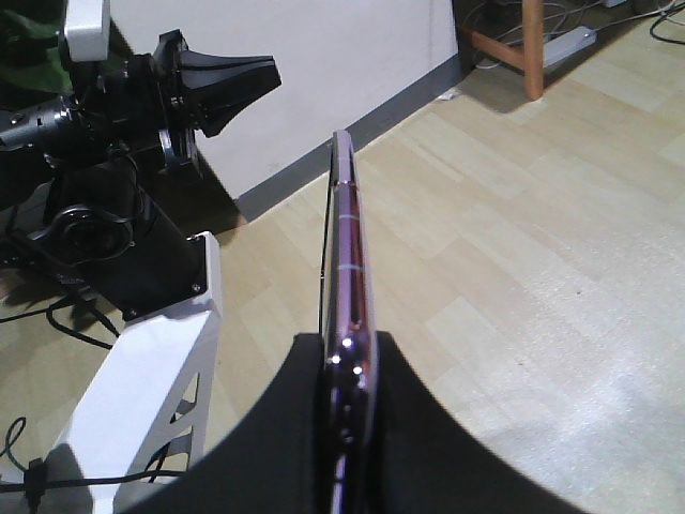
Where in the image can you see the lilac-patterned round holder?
This photo doesn't show any lilac-patterned round holder.

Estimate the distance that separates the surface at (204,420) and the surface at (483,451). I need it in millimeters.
Roughly 501 mm.

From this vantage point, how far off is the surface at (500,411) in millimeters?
1141 mm from the camera.

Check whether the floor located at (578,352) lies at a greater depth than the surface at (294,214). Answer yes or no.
No

